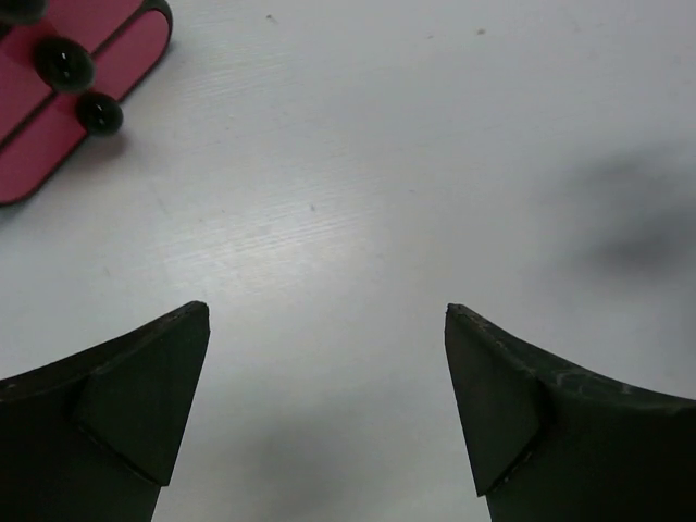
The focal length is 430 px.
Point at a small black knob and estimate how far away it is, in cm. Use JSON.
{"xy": [63, 64], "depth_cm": 24.1}
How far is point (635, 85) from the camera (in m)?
0.458
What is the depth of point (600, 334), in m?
0.397
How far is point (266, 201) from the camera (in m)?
0.354
